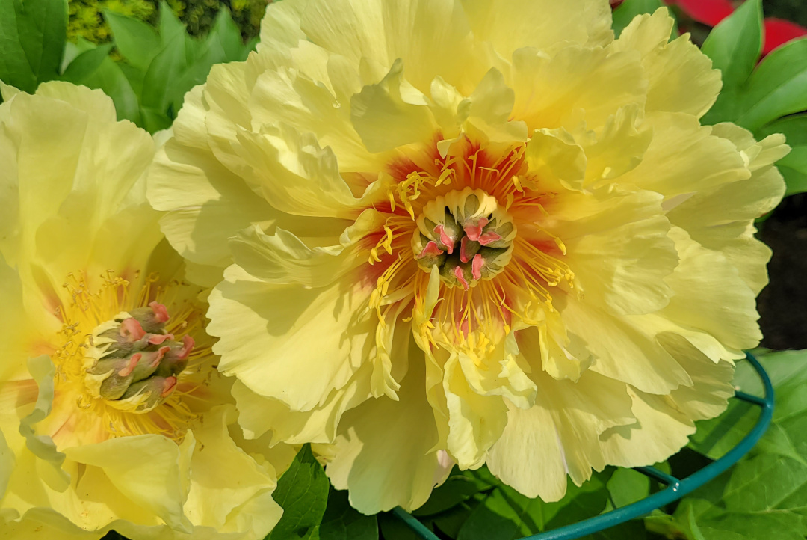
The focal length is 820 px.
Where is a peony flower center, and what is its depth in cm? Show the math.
Pixel: (127, 360)
Opposite edges: (73, 443), (177, 282)
Span in pixels = √((177 − 73)² + (443 − 282)²) = 192 px
True span ≈ 6.0 cm
Distance = focal length × true span ÷ span in pixels = 820 × 6.0 ÷ 192 = 25.6 cm
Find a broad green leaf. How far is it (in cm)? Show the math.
Pixel: (164, 74)
Opposite edges: (150, 108), (181, 34)
Span in pixels = √((181 − 150)² + (108 − 34)²) = 80 px
True span ≈ 2.9 cm
Distance = focal length × true span ÷ span in pixels = 820 × 2.9 ÷ 80 = 29.7 cm
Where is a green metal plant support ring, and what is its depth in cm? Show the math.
Pixel: (651, 472)
Opposite edges: (422, 537), (770, 417)
Span in pixels = √((770 − 422)² + (537 − 417)²) = 368 px
True span ≈ 11.2 cm
Distance = focal length × true span ÷ span in pixels = 820 × 11.2 ÷ 368 = 25.0 cm
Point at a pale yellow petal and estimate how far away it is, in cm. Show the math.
Pixel: (737, 206)
Opposite edges: (725, 256), (752, 135)
Span in pixels = √((752 − 725)² + (256 − 135)²) = 124 px
True span ≈ 3.8 cm
Distance = focal length × true span ÷ span in pixels = 820 × 3.8 ÷ 124 = 25.1 cm
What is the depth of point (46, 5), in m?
0.269
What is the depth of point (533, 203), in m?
0.254
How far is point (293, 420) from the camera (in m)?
0.245
